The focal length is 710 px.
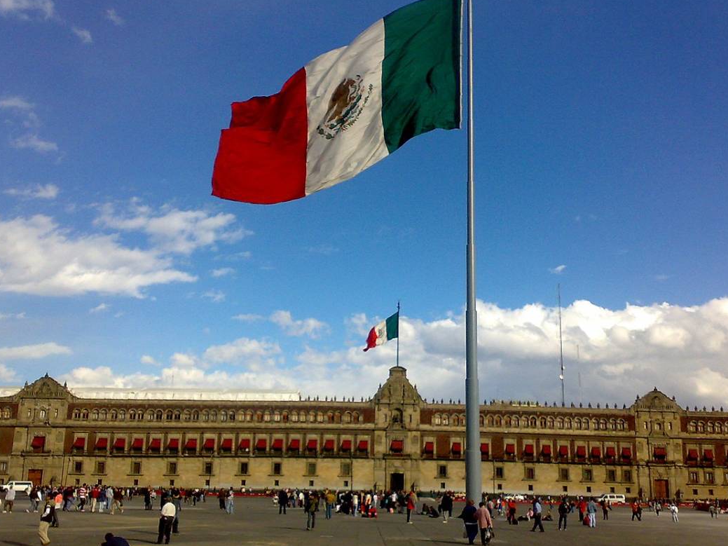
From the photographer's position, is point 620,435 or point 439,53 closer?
point 439,53

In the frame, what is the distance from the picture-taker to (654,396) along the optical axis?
3102 inches

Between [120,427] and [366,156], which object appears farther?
[120,427]

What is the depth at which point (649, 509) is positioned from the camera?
63.0 metres

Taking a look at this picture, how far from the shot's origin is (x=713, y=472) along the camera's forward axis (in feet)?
252

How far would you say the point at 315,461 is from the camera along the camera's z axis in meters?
78.2

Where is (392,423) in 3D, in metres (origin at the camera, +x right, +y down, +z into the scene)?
(3.15, 16.83, 78.78)

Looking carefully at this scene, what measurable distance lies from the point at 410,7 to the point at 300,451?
223ft

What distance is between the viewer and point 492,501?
174ft

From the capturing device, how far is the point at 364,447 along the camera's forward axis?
78.3 metres

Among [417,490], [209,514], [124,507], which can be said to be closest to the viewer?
[209,514]

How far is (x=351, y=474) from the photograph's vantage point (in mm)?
77258

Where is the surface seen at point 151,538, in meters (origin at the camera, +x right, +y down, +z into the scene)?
(-7.42, 9.29, 24.85)

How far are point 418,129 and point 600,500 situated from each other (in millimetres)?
59101

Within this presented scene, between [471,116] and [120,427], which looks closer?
[471,116]

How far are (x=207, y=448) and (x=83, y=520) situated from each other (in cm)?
4471

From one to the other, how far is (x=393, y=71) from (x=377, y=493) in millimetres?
62365

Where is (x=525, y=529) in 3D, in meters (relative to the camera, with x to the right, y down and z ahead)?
(7.80, 12.40, 33.91)

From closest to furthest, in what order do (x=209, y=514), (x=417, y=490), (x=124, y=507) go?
(x=209, y=514), (x=124, y=507), (x=417, y=490)

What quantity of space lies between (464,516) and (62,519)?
2317 cm

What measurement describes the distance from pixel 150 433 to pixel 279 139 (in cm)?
7123

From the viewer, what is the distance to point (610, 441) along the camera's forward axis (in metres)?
77.6

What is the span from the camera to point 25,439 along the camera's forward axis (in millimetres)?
80074
